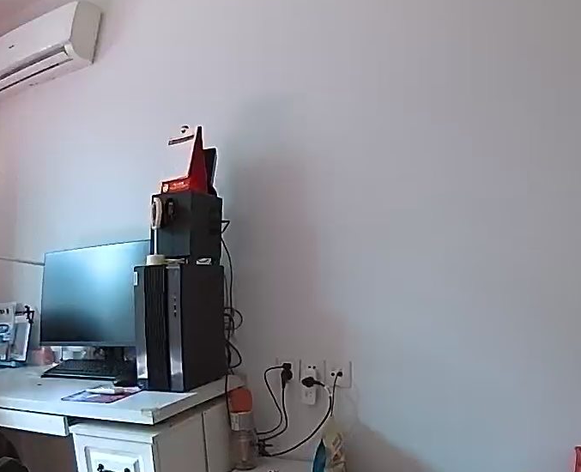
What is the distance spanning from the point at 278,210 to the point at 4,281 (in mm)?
1437

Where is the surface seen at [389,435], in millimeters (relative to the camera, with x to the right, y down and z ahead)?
(309, 631, 1574)

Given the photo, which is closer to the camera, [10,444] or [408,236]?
[408,236]

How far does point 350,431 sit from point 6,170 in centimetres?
205.1

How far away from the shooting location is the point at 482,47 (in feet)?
5.38

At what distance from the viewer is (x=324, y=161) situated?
5.792 ft

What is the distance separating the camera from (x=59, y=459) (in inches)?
82.70

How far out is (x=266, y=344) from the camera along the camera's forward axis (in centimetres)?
175.3

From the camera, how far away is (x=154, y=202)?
1596 millimetres

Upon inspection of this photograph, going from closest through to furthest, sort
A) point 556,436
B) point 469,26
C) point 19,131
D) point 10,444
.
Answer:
point 556,436 < point 469,26 < point 10,444 < point 19,131

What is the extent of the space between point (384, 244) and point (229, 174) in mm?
610

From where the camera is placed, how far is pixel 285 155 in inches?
71.57

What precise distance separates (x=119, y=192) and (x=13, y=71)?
3.173ft

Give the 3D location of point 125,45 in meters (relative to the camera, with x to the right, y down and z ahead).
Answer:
(-0.739, -0.874, 2.168)

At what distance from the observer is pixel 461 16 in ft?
5.51

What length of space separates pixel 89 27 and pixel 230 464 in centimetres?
196.6

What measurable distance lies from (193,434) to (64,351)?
916 mm

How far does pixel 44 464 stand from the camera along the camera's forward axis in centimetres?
213.9

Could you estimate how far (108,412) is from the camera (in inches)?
51.26

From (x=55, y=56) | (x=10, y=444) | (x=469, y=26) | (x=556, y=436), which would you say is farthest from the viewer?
(x=55, y=56)

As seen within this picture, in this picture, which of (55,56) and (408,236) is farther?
(55,56)

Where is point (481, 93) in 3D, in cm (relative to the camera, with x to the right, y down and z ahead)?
(59.0, -49.6, 162.1)

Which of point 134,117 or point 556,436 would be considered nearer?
point 556,436
